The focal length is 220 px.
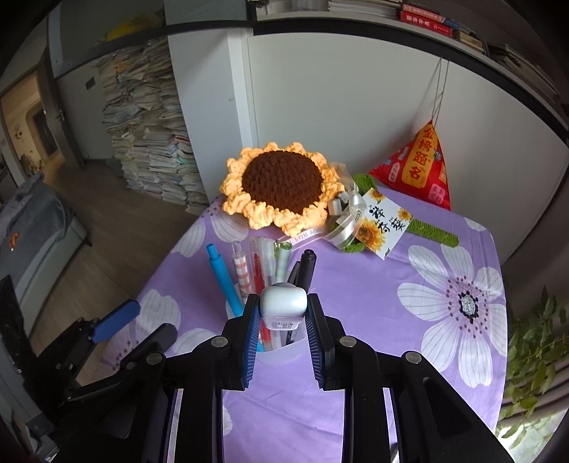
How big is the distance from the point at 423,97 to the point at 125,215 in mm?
1608

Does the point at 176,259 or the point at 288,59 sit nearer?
the point at 176,259

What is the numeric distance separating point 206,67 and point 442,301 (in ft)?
2.49

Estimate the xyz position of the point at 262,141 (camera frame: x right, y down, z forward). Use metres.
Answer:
(-0.065, -0.334, 0.664)

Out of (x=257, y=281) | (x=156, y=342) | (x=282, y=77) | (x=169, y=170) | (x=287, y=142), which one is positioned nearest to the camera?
(x=156, y=342)

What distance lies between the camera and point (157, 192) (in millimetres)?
1208

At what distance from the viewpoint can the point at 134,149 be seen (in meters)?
1.00

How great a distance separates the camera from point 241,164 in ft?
1.19

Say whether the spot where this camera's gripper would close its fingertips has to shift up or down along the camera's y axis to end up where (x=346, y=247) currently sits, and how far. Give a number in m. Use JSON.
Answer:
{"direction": "up", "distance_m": 0.031}

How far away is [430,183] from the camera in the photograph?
0.39 m

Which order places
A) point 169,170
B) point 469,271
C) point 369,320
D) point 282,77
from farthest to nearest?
point 169,170 → point 282,77 → point 469,271 → point 369,320

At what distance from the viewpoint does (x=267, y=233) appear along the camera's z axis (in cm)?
33.8

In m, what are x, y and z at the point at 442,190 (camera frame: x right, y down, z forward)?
(0.346, -0.114, 0.373)

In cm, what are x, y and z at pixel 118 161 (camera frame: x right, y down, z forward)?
(-126.9, -63.2, 126.4)

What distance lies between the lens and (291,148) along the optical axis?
399 millimetres

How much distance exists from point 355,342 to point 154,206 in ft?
4.66

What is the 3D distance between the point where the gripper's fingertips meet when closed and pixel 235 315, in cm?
6.5

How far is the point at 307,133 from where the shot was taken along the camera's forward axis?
22.99 inches

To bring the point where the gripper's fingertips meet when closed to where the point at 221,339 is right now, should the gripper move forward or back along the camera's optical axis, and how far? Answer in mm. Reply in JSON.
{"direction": "back", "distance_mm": 48}

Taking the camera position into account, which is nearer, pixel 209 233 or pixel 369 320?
pixel 369 320

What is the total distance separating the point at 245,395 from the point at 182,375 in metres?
0.18

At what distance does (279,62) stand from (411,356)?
64.5 cm

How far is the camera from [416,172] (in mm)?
399

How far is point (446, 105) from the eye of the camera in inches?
13.49

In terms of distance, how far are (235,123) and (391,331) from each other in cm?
64.0

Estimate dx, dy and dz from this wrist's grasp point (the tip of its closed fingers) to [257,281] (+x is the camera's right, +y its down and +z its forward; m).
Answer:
(-0.022, -0.005, 0.051)

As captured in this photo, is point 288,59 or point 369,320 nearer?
point 369,320
